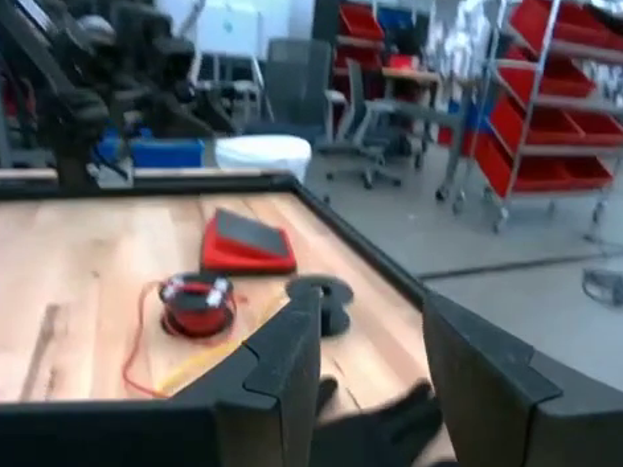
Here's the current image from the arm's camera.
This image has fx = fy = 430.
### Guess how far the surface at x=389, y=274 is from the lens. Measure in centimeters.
Roughly 52.7 cm from the viewpoint.

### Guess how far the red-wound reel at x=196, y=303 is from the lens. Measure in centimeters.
Roughly 38.3 cm from the viewpoint.

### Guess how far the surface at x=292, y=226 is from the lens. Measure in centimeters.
Roughly 66.8 cm from the viewpoint.

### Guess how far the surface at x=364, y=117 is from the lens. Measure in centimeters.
Roughly 367.7 cm from the viewpoint.

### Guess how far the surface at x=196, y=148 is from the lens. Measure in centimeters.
Roughly 206.9 cm from the viewpoint.

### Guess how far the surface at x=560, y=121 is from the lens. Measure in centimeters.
Roughly 294.9 cm from the viewpoint.

